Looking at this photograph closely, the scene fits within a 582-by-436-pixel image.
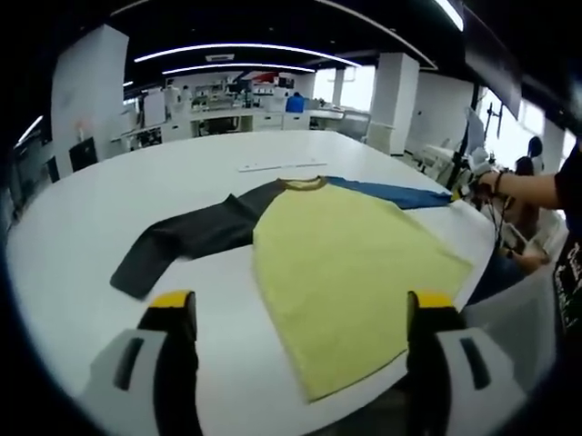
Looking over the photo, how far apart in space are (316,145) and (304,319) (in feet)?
2.59

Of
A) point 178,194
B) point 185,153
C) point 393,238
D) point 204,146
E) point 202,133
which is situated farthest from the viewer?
point 202,133

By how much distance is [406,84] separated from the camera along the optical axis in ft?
10.43

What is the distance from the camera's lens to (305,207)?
39.5 centimetres

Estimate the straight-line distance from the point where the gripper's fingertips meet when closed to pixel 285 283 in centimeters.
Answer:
12.5

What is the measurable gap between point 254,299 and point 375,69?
6403 mm

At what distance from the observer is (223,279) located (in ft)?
0.78

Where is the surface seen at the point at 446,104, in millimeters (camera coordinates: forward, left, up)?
(3096, -3634, 2702)

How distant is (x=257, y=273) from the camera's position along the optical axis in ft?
0.82

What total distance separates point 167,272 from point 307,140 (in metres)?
0.88

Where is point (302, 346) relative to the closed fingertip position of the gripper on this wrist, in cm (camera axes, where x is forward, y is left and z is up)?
(4.8, -0.6, -9.3)

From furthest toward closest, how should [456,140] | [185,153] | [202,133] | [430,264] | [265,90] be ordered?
[265,90] > [456,140] > [202,133] > [185,153] > [430,264]

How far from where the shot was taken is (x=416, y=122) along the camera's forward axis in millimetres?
4095

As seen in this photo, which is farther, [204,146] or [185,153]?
[204,146]

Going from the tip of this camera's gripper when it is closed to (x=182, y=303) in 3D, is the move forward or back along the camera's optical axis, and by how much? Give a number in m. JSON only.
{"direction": "back", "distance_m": 0.043}

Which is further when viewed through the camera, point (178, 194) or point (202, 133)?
point (202, 133)

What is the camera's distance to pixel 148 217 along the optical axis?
0.32m

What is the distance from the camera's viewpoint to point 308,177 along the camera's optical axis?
1.757 feet

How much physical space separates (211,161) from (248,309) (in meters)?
0.56

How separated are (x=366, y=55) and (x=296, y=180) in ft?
19.37

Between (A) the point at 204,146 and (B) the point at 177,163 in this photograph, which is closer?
(B) the point at 177,163

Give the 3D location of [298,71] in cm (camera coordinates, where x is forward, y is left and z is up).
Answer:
(609.4, 3.5, 568.0)

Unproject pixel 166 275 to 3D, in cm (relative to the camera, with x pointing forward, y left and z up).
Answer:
(22.2, 19.4, -9.0)

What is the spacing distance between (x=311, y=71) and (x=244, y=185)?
7877mm

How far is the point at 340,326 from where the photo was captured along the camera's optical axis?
19.5cm

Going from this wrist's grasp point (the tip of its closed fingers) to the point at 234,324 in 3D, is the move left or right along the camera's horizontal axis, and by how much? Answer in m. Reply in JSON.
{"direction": "left", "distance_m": 0.073}

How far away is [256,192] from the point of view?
1.408 ft
